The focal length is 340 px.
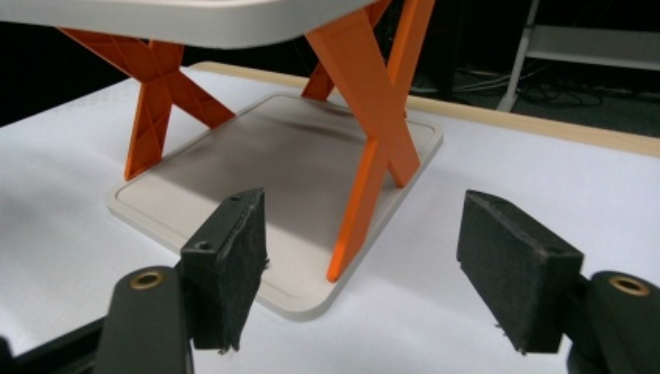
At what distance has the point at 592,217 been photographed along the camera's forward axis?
0.855 ft

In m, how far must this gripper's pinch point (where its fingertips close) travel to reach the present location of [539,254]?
0.06

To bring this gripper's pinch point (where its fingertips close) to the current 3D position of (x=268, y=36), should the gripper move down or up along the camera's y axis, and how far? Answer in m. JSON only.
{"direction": "up", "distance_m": 0.056}

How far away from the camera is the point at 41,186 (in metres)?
0.35

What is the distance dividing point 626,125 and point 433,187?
6.007 feet

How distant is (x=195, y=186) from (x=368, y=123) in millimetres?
195

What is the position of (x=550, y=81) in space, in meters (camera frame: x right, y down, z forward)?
(1.277, -0.614, 1.933)

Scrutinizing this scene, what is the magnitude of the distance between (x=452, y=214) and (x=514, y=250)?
21.3cm

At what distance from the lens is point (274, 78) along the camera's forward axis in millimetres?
584

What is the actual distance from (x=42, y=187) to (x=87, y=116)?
0.17 metres

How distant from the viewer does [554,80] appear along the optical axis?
1.92m

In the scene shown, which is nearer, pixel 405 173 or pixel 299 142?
pixel 405 173

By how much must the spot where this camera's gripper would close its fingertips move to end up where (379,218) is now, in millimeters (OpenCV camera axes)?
(30, 15, 148)

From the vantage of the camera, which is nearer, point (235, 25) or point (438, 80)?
point (235, 25)

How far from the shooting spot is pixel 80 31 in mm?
250

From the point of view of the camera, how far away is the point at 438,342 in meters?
0.20

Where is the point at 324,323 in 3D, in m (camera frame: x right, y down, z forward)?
(-0.003, 0.084, 0.209)

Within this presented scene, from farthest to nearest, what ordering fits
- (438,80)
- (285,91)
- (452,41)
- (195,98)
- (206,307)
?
(438,80)
(452,41)
(285,91)
(195,98)
(206,307)

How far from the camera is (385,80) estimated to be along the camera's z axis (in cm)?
18.6

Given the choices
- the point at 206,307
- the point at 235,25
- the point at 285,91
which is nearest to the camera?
the point at 206,307

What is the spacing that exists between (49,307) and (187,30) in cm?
23.3

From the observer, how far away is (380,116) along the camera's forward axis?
0.643 feet

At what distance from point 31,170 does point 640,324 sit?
1.652 feet

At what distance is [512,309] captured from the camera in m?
0.07

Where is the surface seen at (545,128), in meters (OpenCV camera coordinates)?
(0.261, -0.072, 0.404)

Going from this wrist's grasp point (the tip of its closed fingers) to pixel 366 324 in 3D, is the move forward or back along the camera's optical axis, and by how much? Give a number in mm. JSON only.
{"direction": "forward", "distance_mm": 94}

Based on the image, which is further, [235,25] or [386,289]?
[386,289]
